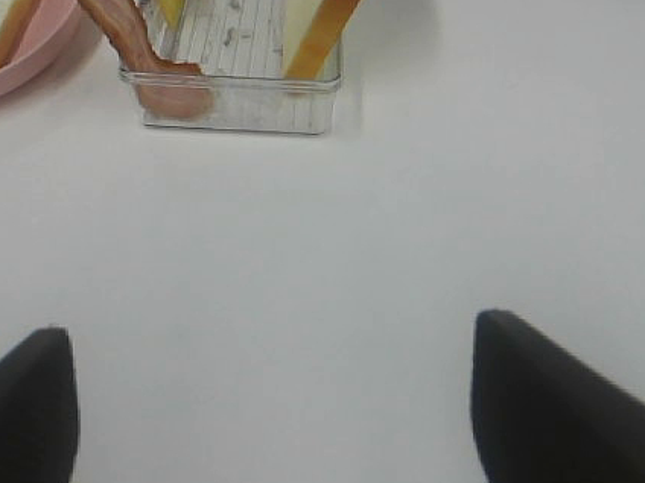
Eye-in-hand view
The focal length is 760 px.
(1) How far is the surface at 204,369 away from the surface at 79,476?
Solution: 7.4 cm.
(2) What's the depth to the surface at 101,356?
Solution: 38.4 cm.
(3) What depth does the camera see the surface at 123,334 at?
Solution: 39.1 cm.
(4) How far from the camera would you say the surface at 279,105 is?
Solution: 45.1 cm.
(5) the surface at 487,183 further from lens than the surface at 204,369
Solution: Yes.
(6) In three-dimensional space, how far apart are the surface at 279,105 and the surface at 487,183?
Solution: 13.2 cm.
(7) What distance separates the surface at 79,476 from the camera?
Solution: 35.1 cm.
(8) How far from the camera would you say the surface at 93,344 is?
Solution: 38.7 cm.
